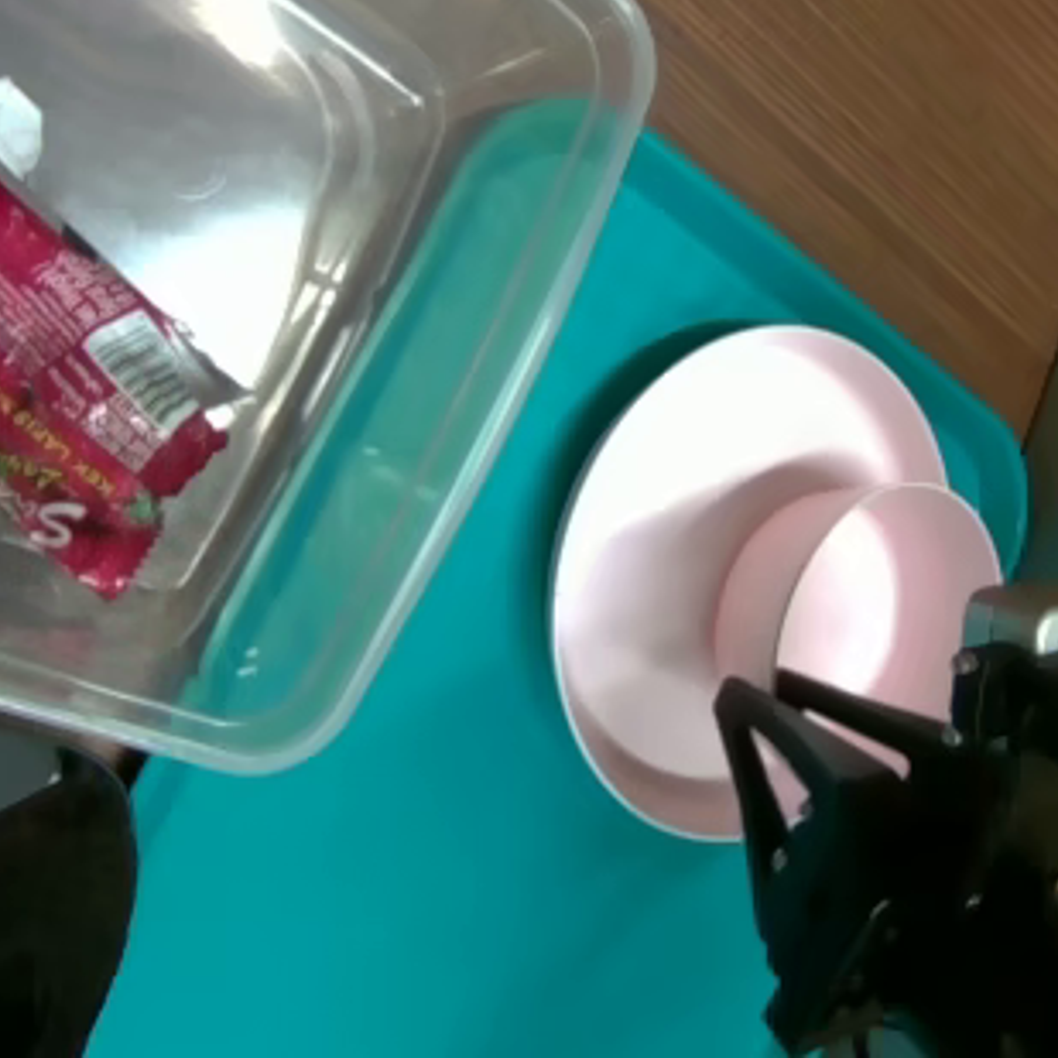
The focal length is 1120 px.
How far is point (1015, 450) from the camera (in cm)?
47.9
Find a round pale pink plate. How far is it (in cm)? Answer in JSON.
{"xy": [775, 422], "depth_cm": 41.4}
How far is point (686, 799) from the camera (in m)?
0.402
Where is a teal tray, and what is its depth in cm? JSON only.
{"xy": [416, 902], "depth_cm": 35.4}
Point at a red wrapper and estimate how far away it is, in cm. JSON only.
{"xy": [53, 361], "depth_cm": 25.9}
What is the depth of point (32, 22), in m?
0.269
